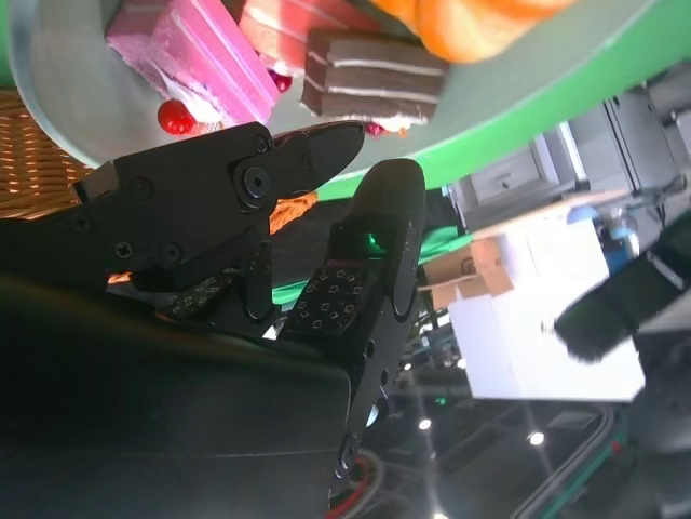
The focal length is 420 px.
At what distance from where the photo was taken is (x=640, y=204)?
247.4 cm

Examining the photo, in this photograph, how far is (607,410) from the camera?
463.8cm

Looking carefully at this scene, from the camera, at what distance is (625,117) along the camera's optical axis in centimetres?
229.3

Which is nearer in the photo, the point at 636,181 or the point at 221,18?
the point at 221,18

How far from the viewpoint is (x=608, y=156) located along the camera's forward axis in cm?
222.4

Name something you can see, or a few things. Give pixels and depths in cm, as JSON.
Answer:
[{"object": "pink cake", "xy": [184, 58], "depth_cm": 15.0}]

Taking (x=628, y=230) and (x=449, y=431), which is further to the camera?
(x=449, y=431)

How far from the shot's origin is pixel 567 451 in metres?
4.450

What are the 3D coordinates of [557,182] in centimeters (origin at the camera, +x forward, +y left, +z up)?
(206.7, -102.6, 37.7)

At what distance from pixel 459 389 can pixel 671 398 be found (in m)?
2.492

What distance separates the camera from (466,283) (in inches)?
105.20

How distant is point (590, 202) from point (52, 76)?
235.3 cm

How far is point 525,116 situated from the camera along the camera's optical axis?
54.6 centimetres

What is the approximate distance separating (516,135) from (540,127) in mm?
35

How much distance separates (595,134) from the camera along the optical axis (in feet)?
7.369

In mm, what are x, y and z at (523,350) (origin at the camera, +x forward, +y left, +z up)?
(2679, -1105, -593)

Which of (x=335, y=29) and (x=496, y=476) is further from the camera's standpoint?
(x=496, y=476)

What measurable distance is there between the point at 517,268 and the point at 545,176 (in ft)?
2.303
